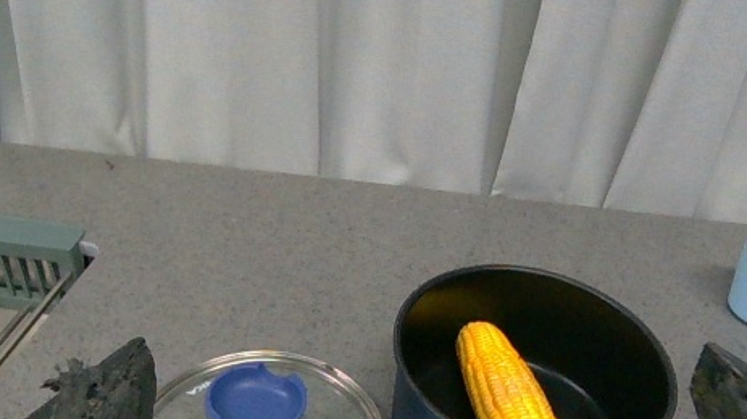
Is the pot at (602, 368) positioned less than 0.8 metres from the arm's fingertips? yes
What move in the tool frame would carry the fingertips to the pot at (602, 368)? right: 0.160 metres / down: 0.230 metres / forward: 0.265 metres
